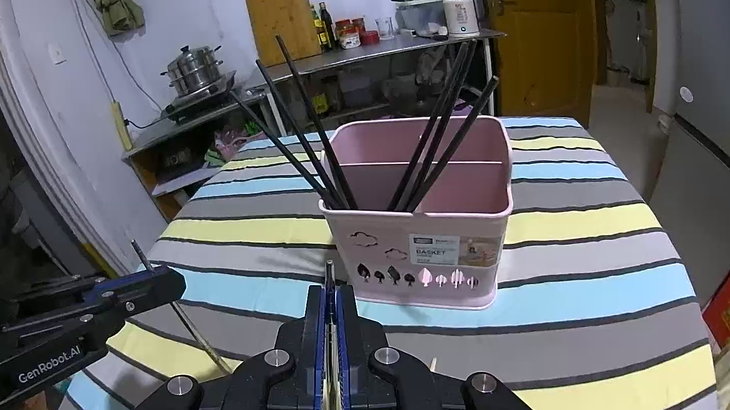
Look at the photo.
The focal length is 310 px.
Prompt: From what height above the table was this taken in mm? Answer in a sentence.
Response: It's 248 mm up.

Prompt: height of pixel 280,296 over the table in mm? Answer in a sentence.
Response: Its height is 0 mm.

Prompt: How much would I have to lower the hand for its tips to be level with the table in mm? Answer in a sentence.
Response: I'd estimate 141 mm.

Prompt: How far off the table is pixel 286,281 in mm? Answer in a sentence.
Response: Its height is 0 mm.

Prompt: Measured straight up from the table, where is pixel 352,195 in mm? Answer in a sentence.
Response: Its height is 90 mm.

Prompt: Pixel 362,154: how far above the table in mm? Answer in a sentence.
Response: Its height is 104 mm.

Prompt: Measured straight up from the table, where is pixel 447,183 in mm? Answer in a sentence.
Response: It's 100 mm up.

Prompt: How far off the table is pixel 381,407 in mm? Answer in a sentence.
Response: Its height is 173 mm.

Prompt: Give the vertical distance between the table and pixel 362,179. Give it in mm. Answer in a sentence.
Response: It's 103 mm up.

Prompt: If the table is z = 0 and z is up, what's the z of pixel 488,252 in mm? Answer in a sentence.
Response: It's 68 mm up.

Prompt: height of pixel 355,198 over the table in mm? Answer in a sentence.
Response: Its height is 85 mm.

